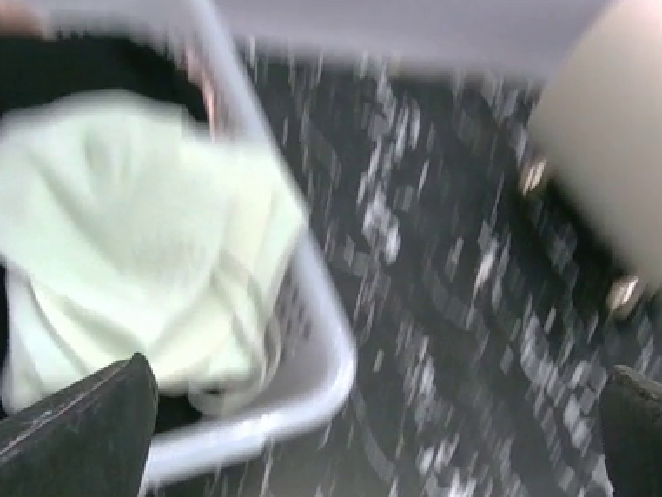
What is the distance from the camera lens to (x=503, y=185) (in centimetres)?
63.9

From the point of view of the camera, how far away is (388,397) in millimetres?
492

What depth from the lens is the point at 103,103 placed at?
0.375 m

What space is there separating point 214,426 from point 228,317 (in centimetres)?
5.2

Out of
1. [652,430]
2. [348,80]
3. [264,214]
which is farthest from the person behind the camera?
[348,80]

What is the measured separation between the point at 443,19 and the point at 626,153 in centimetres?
24.0

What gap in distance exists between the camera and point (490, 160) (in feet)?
2.133

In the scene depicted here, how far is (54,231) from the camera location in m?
0.330

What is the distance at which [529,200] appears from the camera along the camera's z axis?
2.096ft

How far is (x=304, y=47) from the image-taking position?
2.150ft

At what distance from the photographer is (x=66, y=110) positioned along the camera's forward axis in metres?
0.364

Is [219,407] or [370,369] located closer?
[219,407]

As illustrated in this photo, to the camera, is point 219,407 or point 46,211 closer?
point 46,211

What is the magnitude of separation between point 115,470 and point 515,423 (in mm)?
423

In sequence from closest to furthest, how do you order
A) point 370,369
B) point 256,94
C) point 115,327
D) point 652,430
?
1. point 652,430
2. point 115,327
3. point 370,369
4. point 256,94

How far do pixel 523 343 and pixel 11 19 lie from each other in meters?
0.401

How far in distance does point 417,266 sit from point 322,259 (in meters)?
0.075

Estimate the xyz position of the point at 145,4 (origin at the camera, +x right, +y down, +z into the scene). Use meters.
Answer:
(-0.120, -0.159, 0.509)

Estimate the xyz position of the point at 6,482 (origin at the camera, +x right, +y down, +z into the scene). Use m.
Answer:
(-0.040, 0.029, 0.095)

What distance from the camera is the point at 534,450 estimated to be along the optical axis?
1.648 ft

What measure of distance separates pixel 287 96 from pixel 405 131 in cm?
10.3

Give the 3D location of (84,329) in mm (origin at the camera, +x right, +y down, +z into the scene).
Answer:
(-102, 34, 320)

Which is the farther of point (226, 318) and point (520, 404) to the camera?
point (520, 404)
